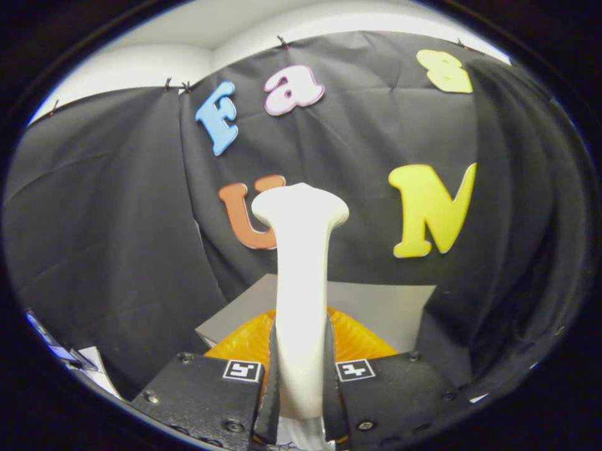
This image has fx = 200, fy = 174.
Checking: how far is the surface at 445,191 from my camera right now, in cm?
Depth: 46.3 centimeters.
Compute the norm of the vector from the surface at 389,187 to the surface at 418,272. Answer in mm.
They're about 335 millimeters apart.
